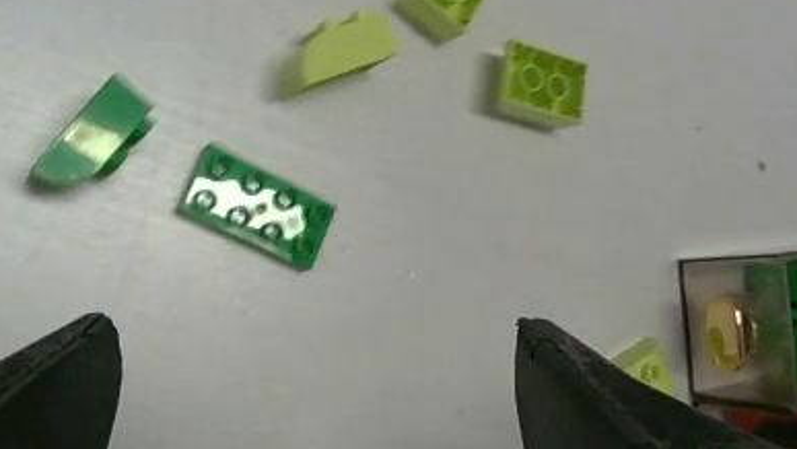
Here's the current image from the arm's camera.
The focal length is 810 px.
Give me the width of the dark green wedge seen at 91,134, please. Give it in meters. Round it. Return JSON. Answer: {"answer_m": 0.02}
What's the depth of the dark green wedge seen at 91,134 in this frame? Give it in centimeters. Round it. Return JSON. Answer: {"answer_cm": 30}
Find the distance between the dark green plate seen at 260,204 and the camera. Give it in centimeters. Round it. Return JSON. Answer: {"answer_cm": 35}
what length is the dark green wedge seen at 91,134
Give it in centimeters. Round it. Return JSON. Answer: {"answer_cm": 5}
